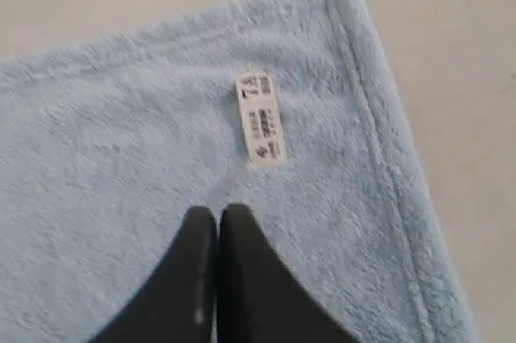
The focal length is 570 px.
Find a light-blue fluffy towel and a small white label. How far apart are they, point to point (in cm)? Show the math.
Light-blue fluffy towel: pixel (22, 187), depth ≈ 32.2 cm
Small white label: pixel (255, 90), depth ≈ 32.0 cm
Gap in the image plane ≈ 14.1 cm
Depth gap = 32.2 − 32.0 = 0.2 cm
Total distance = √(gap in the image plane² + depth gap²) = √(14.1² + 0.2²) = 14.1 cm
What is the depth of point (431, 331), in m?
0.253
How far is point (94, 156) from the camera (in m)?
0.323
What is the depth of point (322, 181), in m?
0.293
